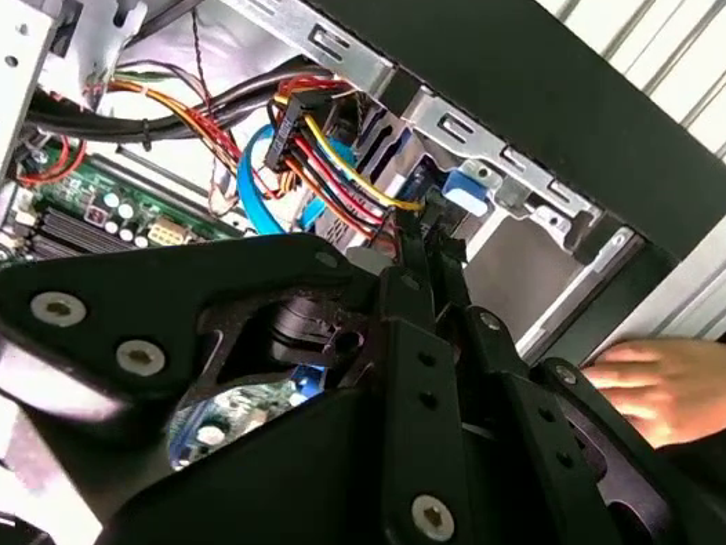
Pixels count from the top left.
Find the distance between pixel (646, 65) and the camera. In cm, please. About 33.6cm.
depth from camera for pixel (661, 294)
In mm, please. About 426mm.
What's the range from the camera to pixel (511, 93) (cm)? About 16.6cm.
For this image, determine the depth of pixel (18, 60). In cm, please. About 16.1cm.
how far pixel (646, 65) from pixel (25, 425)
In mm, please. About 378mm.
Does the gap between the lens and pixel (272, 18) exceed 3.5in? Yes.
